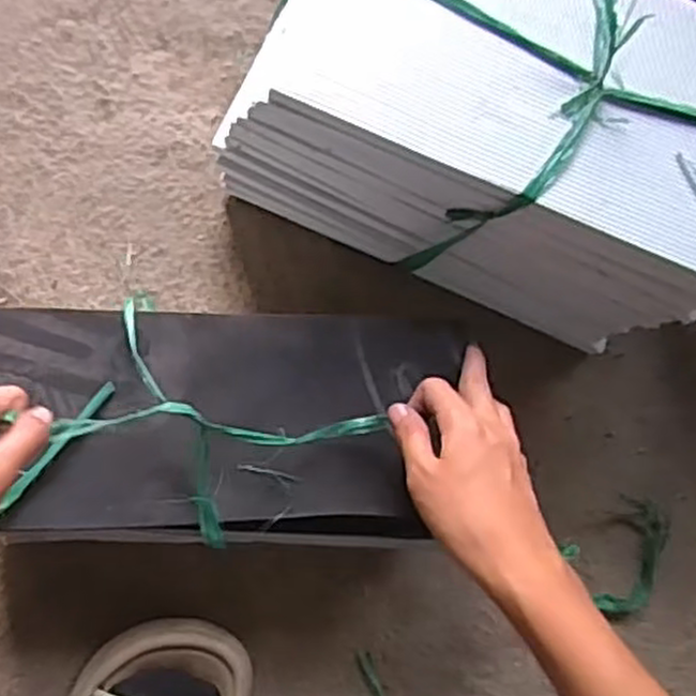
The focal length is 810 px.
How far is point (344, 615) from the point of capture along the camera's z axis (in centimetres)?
53.7

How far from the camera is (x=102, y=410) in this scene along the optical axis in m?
0.44

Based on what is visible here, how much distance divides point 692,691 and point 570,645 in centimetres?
29.1

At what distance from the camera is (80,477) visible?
423mm

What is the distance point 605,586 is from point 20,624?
39.0 cm

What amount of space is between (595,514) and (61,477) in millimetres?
362

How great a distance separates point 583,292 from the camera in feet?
1.72

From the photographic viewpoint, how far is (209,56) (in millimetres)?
579

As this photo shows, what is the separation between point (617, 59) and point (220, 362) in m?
0.27

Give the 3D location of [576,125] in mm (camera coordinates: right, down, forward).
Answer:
(118, -117, 460)

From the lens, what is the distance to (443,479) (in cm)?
40.2

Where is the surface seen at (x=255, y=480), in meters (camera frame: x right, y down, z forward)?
(-0.055, 0.076, 0.451)

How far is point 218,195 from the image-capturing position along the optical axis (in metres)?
0.56

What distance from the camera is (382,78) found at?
43.9cm

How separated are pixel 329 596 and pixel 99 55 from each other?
0.40 metres

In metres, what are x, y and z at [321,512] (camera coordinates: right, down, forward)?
(-0.018, 0.095, 0.456)

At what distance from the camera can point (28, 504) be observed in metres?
0.41
